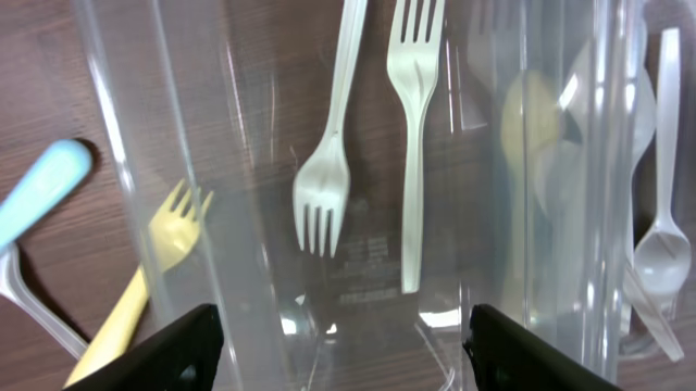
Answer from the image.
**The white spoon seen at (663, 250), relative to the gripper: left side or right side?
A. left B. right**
B

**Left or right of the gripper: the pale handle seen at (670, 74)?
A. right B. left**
A

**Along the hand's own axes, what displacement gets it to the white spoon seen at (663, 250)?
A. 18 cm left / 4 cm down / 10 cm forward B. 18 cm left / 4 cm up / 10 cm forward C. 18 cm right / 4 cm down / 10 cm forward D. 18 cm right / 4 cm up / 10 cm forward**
C

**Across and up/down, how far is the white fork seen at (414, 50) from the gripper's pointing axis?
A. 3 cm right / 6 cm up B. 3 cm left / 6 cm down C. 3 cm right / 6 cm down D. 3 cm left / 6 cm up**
A

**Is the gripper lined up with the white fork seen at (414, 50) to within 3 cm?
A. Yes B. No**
B

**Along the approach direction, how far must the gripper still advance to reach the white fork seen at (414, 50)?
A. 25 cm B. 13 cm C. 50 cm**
B

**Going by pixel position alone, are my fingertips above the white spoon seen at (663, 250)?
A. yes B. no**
B

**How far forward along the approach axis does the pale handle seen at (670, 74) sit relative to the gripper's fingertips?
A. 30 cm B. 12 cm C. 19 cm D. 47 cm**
B

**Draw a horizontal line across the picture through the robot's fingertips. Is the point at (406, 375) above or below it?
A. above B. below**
B

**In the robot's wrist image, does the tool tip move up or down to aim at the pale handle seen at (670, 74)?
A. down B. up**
B

